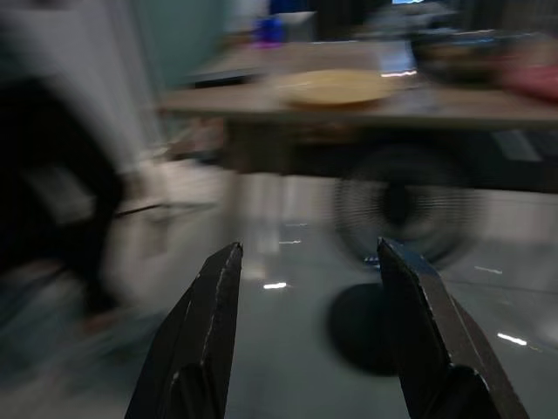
Where along the depth axis is the spot at pixel 229,154, counting from the camera in mm? No need to be exact. Use a full sentence.
The camera is separated from the spot at pixel 229,154 by 824 mm.
How far is it from the spot at pixel 225,311 over to the spot at pixel 369,250 in mm? No need to be exact. Use a full sentence.
From the spot at pixel 225,311 to the spot at pixel 369,250 it is 798 mm.
Looking at this photo, what's the depth of the spot at pixel 225,311 in mm? No need to be exact. Use a full sentence.
The distance between the lens and the spot at pixel 225,311 is 83 mm.
Work out which of the spot at pixel 221,405 and the spot at pixel 27,182 is closer to the camera. Use a full sentence.
Between the spot at pixel 221,405 and the spot at pixel 27,182, the one closer to the camera is the spot at pixel 221,405.
Please tell me the depth of the spot at pixel 64,115 as seen from the camera. I need it in mm. No need to be exact. Use a full sentence.
The estimated depth of the spot at pixel 64,115 from the camera is 824 mm.
Tell me which of the spot at pixel 217,271 and the spot at pixel 369,250 is more distant from the lens. Use a full sentence.
Comparing the spot at pixel 217,271 with the spot at pixel 369,250, the object at greater depth is the spot at pixel 369,250.
The spot at pixel 221,405 and the spot at pixel 217,271: distance in mm? No need to be exact. Use a full sentence.
The actual distance between the spot at pixel 221,405 and the spot at pixel 217,271 is close to 30 mm.
In three-dimensional space, how far apart are the spot at pixel 229,154 and the spot at pixel 64,115 in mm? No need to be exact. Use a full sentence.
The distance separating the spot at pixel 229,154 and the spot at pixel 64,115 is roughly 393 mm.
